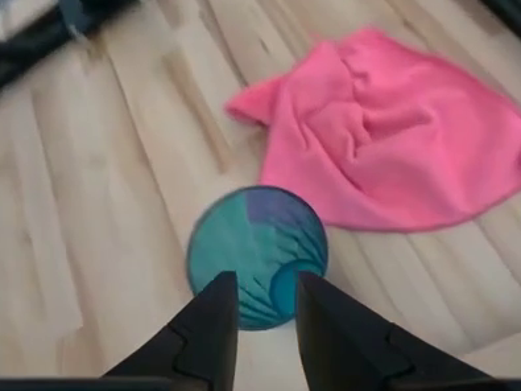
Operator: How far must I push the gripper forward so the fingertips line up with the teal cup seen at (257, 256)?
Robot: 14.3 cm or so.
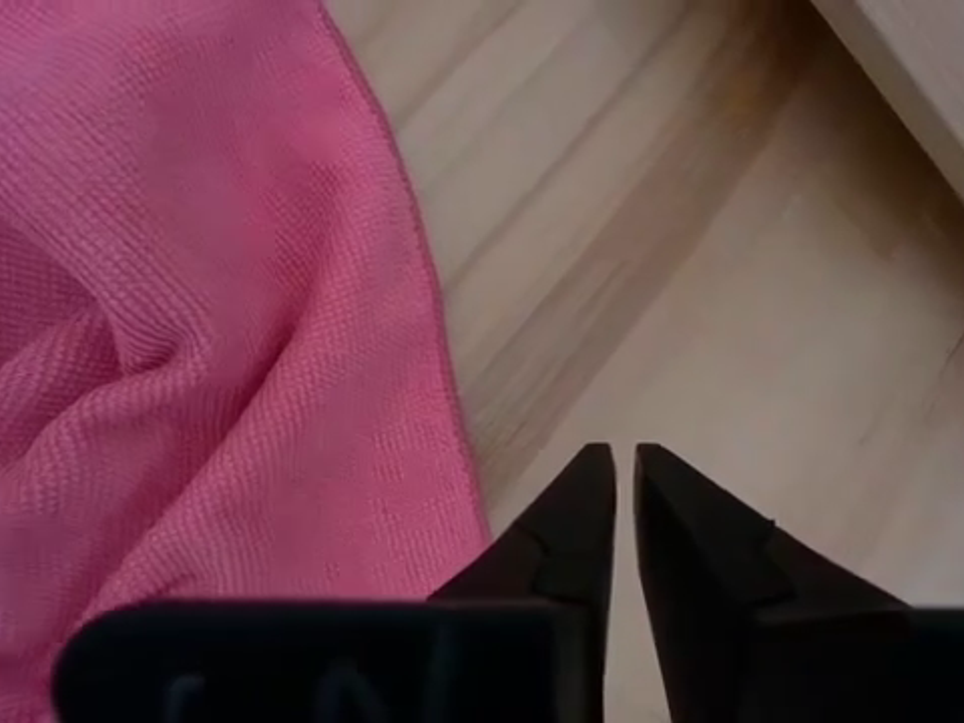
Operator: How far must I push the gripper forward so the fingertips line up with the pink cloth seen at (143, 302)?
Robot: 2.8 cm or so.
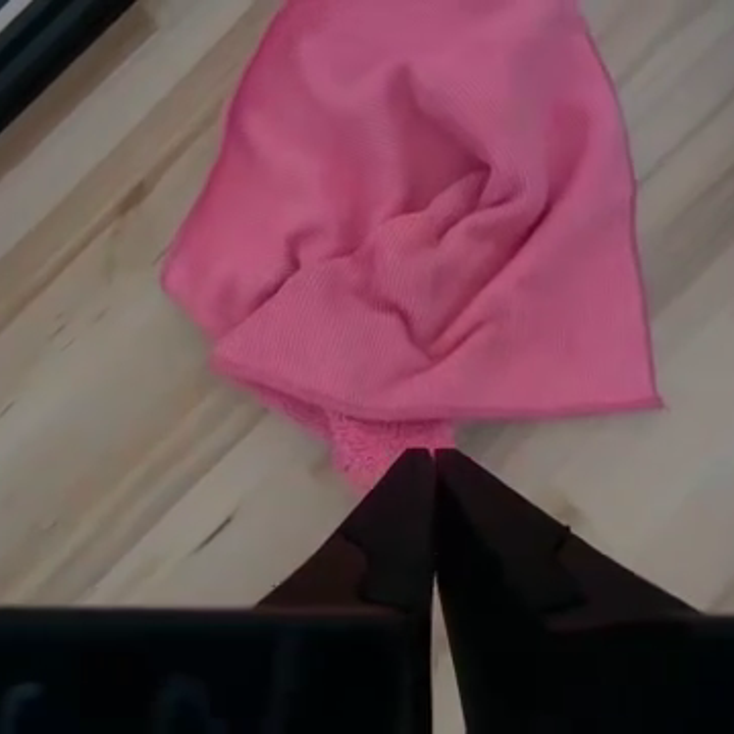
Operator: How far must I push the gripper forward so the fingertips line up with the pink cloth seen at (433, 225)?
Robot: 19.3 cm or so.
